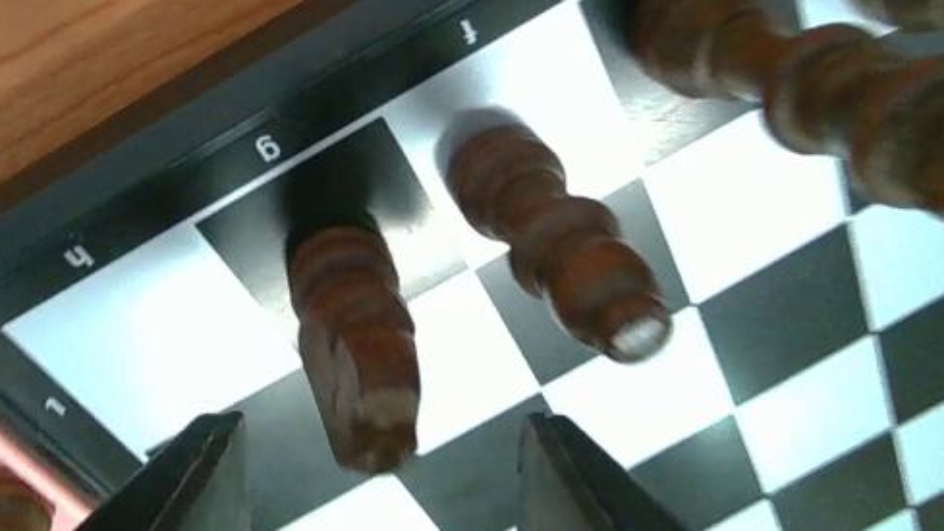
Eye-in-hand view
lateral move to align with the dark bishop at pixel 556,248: Right: 20 mm.
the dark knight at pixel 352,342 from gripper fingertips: 17 mm.
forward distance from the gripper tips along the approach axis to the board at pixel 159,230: 24 mm.
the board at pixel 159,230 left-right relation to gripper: Left.
